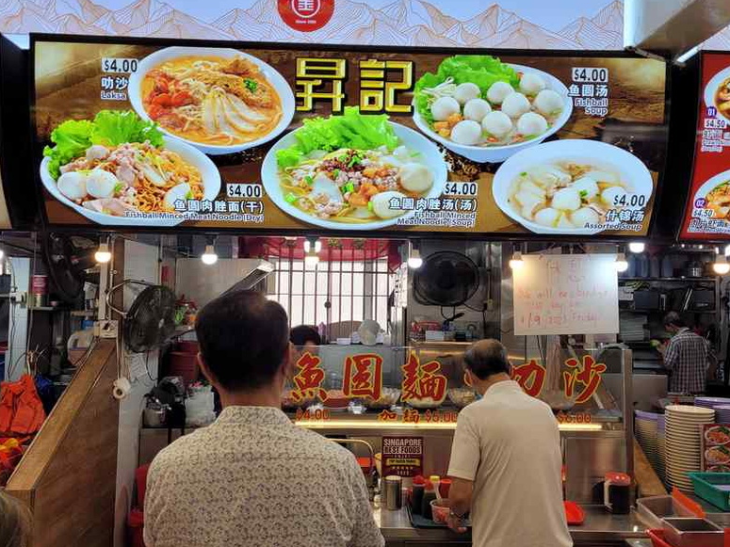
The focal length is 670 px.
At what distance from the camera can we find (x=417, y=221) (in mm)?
3743

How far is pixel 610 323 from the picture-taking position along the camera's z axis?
4451 mm

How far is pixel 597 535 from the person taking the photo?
3828mm

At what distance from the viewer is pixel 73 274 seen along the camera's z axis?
6.11 meters

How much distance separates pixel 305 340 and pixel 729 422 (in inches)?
151

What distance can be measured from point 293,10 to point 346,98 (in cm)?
81

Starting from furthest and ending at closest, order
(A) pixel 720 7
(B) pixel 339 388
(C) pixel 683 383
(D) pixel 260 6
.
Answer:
(C) pixel 683 383
(B) pixel 339 388
(D) pixel 260 6
(A) pixel 720 7

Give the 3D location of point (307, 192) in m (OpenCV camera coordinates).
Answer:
(-0.32, -0.45, 3.71)

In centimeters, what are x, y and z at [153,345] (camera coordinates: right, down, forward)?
(-172, 58, 537)

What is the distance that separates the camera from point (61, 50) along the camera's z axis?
356cm

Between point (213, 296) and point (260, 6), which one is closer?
point (260, 6)

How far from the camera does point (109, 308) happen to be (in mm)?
5132

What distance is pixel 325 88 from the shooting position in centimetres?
366

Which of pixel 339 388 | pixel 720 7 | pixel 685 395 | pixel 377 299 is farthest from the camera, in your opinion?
pixel 377 299

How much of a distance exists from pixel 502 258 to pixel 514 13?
9.62 ft

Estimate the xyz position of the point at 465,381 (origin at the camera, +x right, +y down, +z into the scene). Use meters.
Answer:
(0.71, 0.77, 4.75)

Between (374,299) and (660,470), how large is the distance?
6.58 meters

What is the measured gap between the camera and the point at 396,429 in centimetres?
461

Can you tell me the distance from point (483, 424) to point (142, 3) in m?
3.19

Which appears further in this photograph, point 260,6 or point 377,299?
point 377,299

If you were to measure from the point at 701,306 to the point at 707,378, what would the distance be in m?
1.33

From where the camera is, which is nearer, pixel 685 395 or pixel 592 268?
pixel 592 268

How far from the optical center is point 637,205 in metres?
3.81
